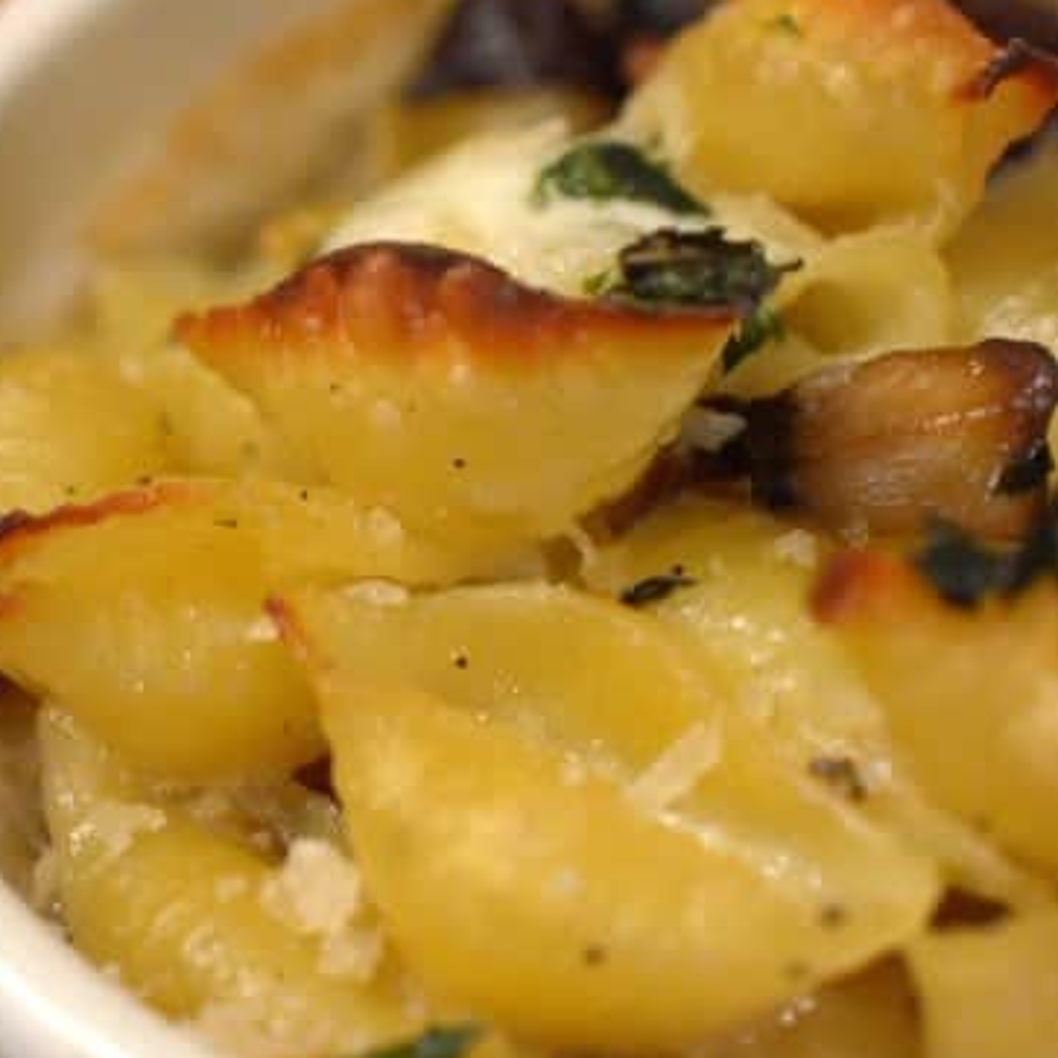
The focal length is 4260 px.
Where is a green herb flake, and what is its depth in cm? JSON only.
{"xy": [694, 270], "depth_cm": 20.8}
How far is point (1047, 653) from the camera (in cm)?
18.6
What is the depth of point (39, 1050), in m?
0.19
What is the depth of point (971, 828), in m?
0.19
